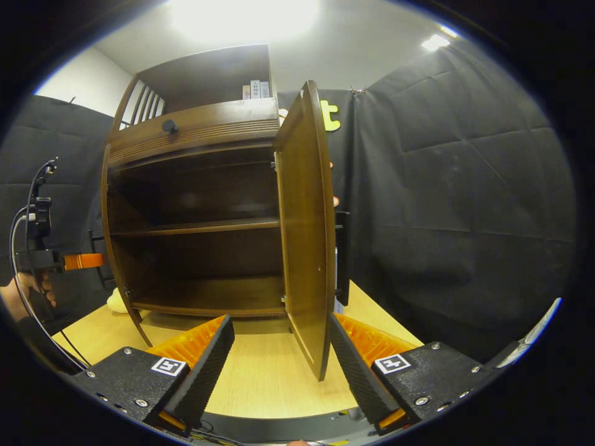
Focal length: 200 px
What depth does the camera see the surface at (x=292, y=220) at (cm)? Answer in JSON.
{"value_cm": 36.0}

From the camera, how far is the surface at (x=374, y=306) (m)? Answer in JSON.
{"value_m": 0.617}

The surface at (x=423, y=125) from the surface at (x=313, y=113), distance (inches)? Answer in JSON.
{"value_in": 28.8}

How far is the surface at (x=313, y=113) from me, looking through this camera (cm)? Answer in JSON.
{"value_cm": 18.5}

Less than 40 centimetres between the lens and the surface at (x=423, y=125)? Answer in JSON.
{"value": false}

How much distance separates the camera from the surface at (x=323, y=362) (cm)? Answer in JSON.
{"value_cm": 23.1}

